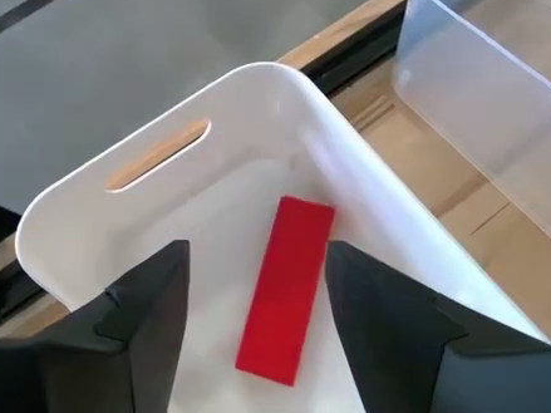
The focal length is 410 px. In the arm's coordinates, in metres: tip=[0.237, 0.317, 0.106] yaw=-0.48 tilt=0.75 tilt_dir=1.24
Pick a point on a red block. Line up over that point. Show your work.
Red block: at (272, 338)
Going straight down, the gripper lands at: (275, 306)
Offset right in the image ~ -0.002 m
Offset up in the image ~ -0.016 m
Image right, in the arm's axes = (cos(yaw), sin(yaw)) = (cos(-0.48), sin(-0.48)) = (0.887, -0.462)
Image up, in the arm's axes = (-sin(yaw), cos(yaw)) = (0.462, 0.887)
Move = offset right * image right + offset up * image up = -0.002 * (0.887, -0.462) + (-0.016) * (0.462, 0.887) = (-0.009, -0.013) m
New position = tip + move = (0.237, 0.317) + (-0.009, -0.013) = (0.228, 0.304) m
Distance to move = sqrt((-0.009)**2 + (-0.013)**2) = 0.016 m
Lined up to begin with (within 0.02 m)? 0.016 < 0.02, so yes
